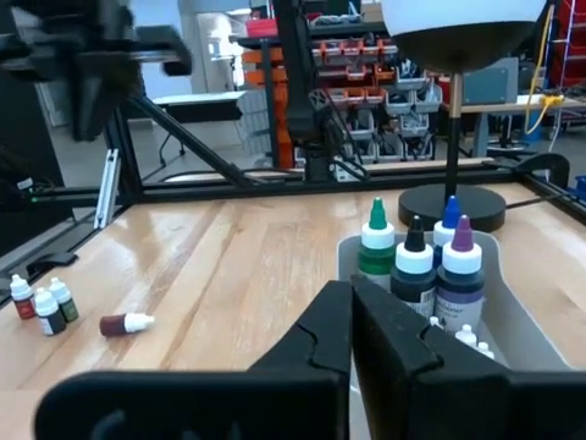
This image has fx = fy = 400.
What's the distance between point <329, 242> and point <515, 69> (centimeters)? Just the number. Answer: 189.1
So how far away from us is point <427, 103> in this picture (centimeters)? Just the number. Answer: 200.4
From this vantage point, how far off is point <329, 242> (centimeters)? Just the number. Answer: 53.5
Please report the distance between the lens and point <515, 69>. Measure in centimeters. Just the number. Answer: 189.8
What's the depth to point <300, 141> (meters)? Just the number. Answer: 0.716
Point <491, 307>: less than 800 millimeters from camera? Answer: yes
